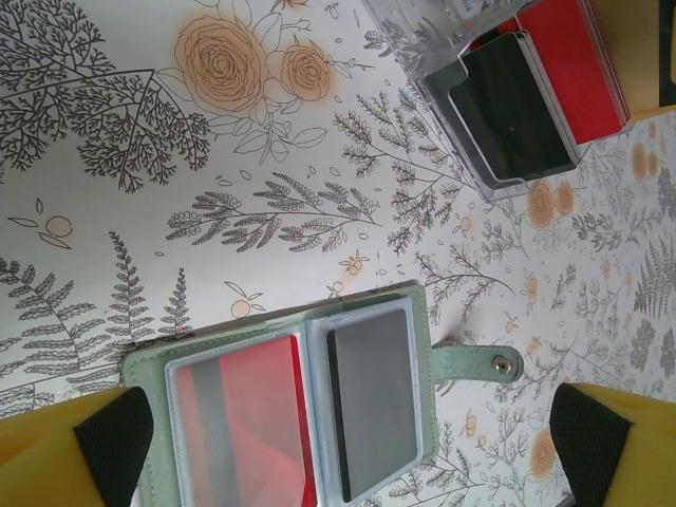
Measured sideways from the fingers, the position of the grey-green bifold card holder at (146, 376) is 0.075m left.
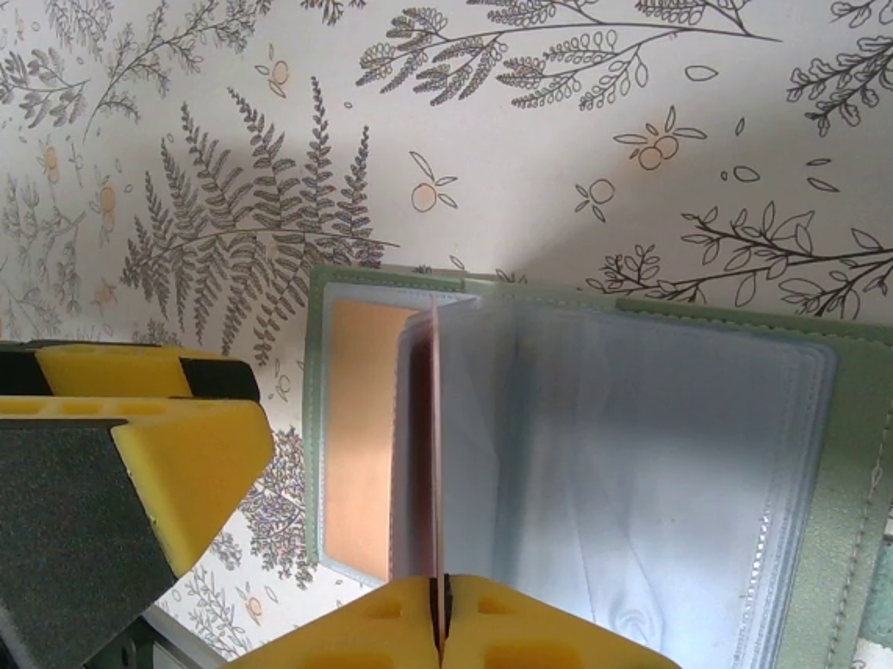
Measured sideways from the fingers, the position of the card holder at (849, 471) is 0.083m right.
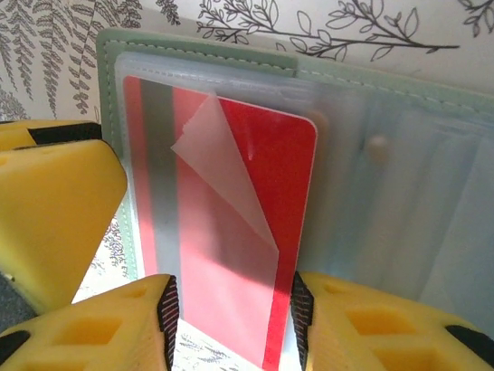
Measured sideways from the fingers, the position of the red credit card at (278, 181) is 0.010m right.
